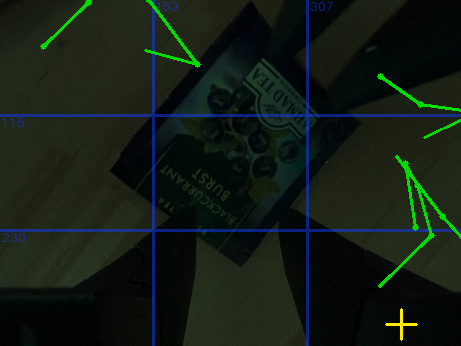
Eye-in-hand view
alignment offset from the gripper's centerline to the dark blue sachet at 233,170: left 0.1 inches, then up 0.5 inches
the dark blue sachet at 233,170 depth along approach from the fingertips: 0.8 inches
